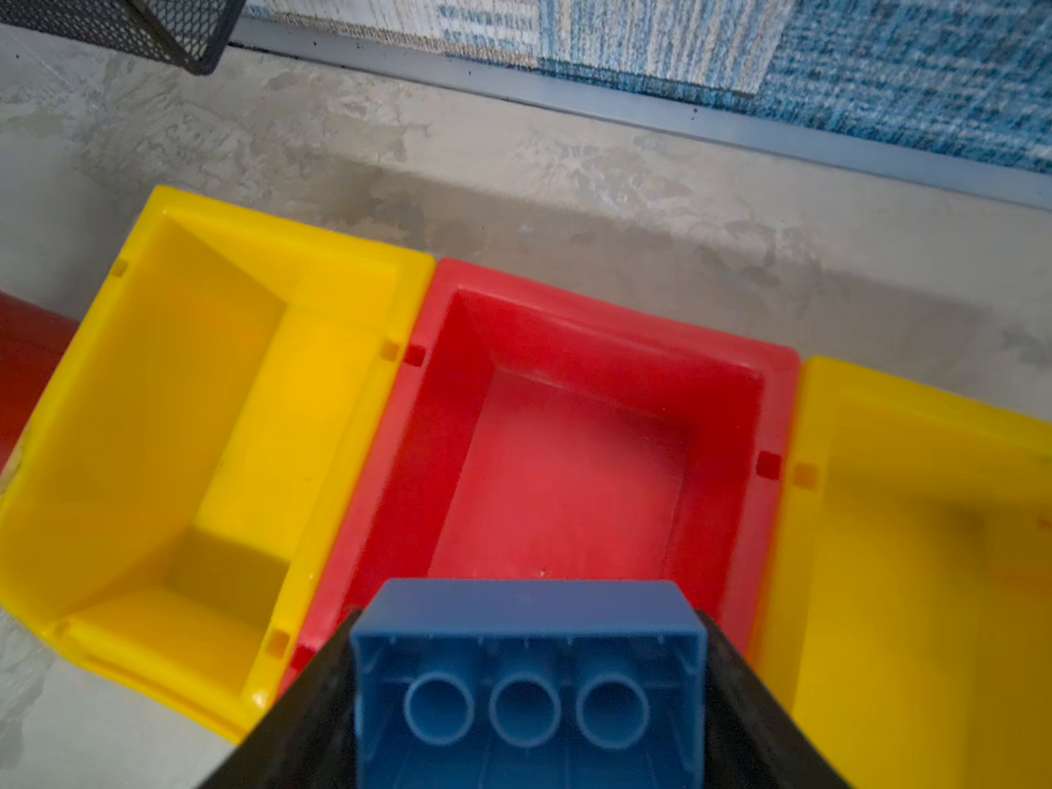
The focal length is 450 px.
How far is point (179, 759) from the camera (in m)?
0.20
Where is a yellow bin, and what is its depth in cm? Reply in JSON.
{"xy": [154, 535], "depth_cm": 20.2}
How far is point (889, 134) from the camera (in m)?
0.25
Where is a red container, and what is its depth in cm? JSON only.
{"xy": [581, 440], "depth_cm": 20.6}
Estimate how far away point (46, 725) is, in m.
0.21
